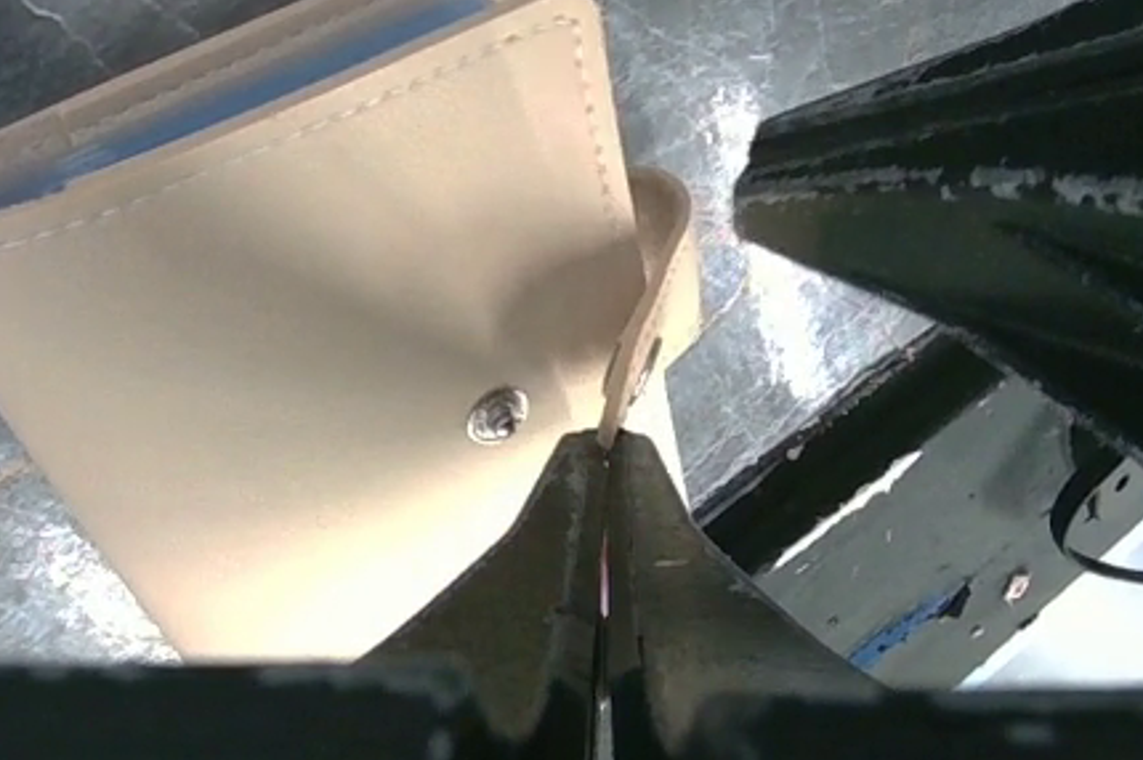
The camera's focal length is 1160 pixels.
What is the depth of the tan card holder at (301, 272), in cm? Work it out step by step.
Real size: about 7.7 cm
Opposite edges: (49, 477), (608, 74)
Apparent size = sqrt((608 - 49)^2 + (477 - 74)^2) = 689 px
Depth = focal length * real size / apparent size = 1160 * 7.7 / 689 = 13.0 cm
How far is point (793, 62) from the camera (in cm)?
18.1
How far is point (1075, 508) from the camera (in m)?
0.30
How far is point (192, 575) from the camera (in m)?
0.14
